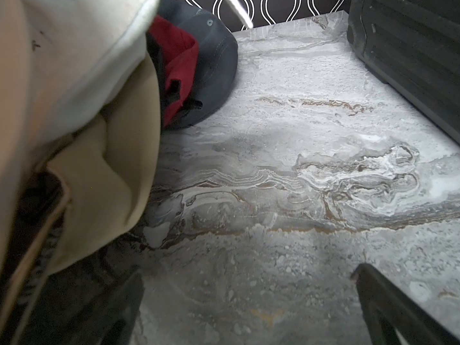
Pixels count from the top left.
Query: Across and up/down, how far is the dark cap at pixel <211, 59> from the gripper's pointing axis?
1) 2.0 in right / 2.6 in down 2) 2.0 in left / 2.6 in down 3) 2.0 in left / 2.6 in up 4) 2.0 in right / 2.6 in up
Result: 3) 2.0 in left / 2.6 in up
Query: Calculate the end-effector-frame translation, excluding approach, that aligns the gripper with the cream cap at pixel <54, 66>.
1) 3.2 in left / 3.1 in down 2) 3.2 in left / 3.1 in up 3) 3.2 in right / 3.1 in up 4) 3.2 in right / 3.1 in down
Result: 2) 3.2 in left / 3.1 in up
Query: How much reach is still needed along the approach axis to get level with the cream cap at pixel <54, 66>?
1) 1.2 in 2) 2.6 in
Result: 1) 1.2 in
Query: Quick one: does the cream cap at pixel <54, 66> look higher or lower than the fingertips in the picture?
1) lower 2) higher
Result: 2) higher
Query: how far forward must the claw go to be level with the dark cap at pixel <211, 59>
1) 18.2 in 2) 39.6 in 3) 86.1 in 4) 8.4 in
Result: 4) 8.4 in
